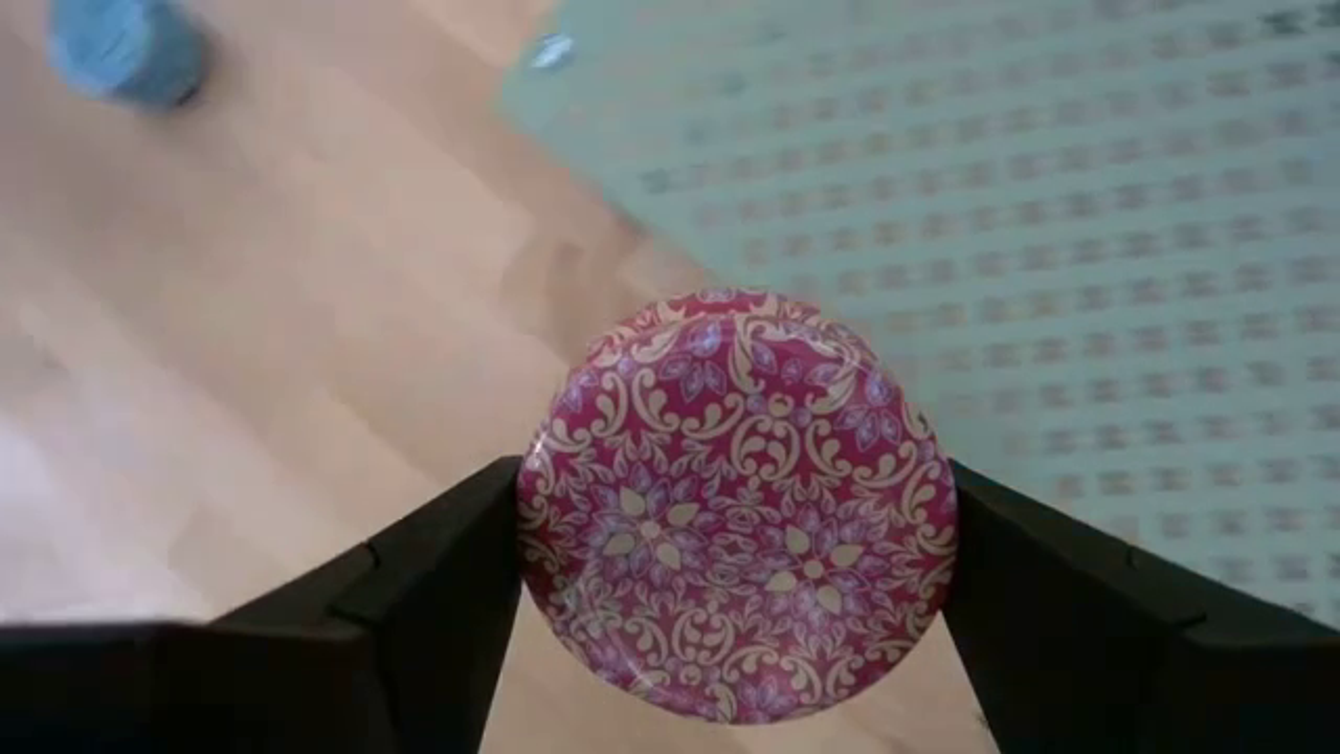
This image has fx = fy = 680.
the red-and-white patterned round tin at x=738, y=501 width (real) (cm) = 5.7
